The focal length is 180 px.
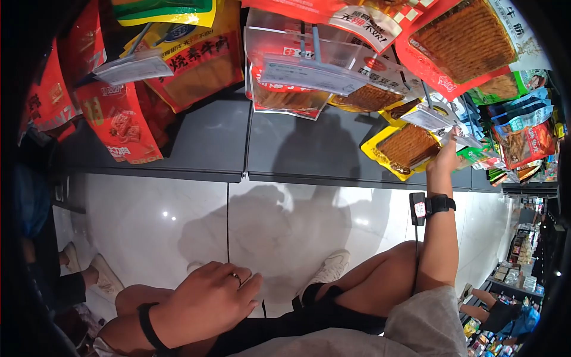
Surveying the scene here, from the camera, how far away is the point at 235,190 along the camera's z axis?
0.59m

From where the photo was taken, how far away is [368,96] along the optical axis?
1.169 ft

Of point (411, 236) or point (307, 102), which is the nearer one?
point (307, 102)

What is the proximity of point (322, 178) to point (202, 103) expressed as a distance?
0.38m

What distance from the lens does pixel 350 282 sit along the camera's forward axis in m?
0.41

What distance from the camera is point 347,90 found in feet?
0.56

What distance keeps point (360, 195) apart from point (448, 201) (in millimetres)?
430

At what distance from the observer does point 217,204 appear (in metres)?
0.57

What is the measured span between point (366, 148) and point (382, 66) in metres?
0.26

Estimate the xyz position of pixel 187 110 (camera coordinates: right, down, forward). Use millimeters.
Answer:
(-277, -184, 393)

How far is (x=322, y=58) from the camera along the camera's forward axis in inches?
8.83

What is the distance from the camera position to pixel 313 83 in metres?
0.16

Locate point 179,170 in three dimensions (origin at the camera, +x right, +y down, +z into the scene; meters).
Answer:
(-0.293, -0.026, 0.403)

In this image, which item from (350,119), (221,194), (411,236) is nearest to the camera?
(350,119)

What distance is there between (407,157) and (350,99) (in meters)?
0.22

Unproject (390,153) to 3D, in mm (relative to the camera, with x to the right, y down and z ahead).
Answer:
(263, -74, 443)

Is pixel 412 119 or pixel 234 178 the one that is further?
pixel 234 178

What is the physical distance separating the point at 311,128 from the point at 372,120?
0.709ft

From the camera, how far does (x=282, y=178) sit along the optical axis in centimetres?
46.5

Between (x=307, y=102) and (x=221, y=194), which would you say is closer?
(x=307, y=102)

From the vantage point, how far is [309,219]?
2.142ft

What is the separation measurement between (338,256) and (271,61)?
670 millimetres

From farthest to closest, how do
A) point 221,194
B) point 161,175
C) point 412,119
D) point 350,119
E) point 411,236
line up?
1. point 411,236
2. point 221,194
3. point 350,119
4. point 161,175
5. point 412,119
